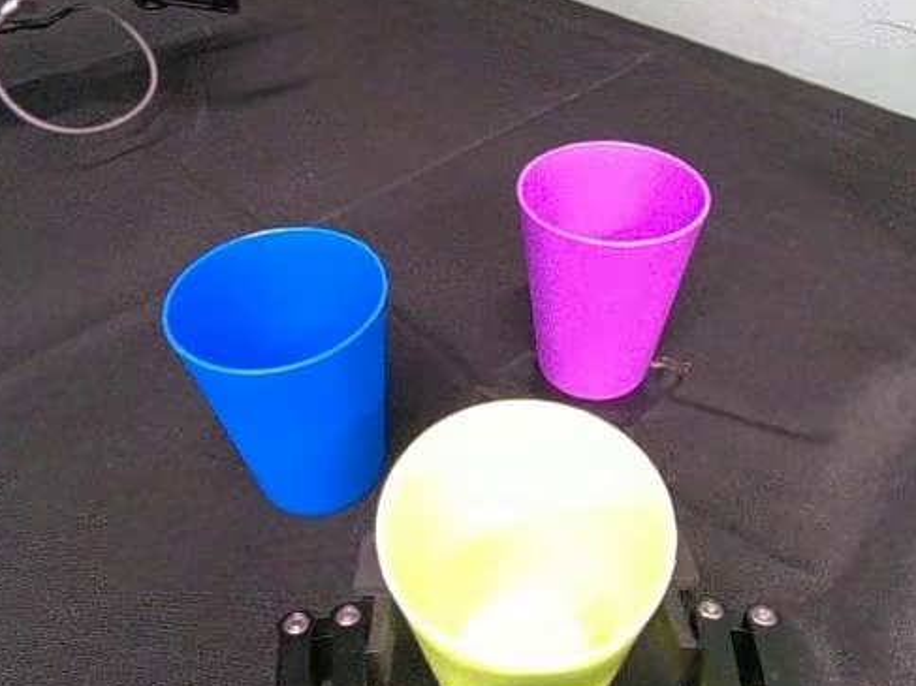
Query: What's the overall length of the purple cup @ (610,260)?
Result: It measures roughly 9.3cm.
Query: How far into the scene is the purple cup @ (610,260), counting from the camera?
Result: Somewhere near 22.8cm.
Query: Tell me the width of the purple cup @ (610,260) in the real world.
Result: Probably around 5.3cm.
